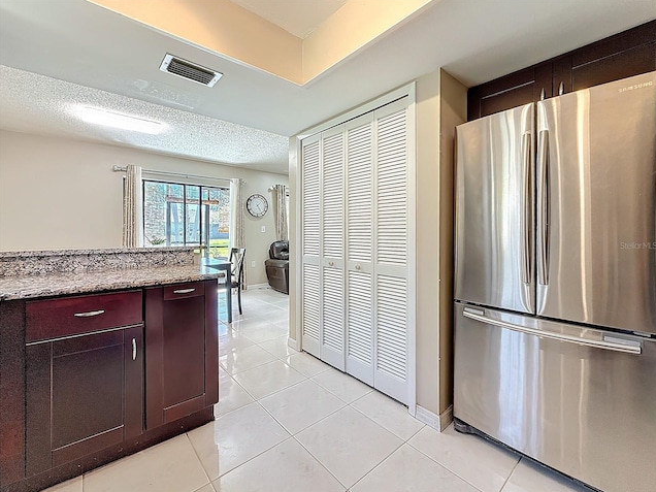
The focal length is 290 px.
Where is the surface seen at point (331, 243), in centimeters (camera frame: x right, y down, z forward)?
(3, -2, 257)

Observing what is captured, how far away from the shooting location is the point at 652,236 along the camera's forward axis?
1.16 metres

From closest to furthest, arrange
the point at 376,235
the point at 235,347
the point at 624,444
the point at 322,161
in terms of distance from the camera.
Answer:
the point at 624,444
the point at 376,235
the point at 322,161
the point at 235,347

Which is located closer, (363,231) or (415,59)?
(415,59)

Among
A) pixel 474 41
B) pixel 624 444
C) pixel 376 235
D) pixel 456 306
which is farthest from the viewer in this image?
pixel 376 235

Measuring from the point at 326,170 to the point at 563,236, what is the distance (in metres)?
1.78

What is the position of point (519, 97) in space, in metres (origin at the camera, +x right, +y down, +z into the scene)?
(1.17, -0.91, 1.78)

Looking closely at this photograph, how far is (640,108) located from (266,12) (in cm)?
190

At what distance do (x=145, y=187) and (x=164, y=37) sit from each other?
14.1 ft

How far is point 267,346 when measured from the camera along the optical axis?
315 centimetres

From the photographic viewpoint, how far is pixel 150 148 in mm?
4645

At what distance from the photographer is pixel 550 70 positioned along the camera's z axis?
5.44 ft

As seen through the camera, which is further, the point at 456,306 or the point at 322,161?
the point at 322,161

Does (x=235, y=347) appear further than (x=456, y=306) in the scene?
Yes

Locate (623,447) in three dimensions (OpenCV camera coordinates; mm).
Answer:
(1252, 852, 1232)

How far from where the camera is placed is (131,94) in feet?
6.73

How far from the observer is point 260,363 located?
108 inches

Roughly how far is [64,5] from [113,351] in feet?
5.24

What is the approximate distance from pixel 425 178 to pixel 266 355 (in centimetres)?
223

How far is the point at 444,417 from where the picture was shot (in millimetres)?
1814

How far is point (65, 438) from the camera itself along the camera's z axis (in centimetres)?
141

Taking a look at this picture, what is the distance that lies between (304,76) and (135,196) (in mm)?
3999

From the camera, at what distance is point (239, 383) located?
2385 millimetres
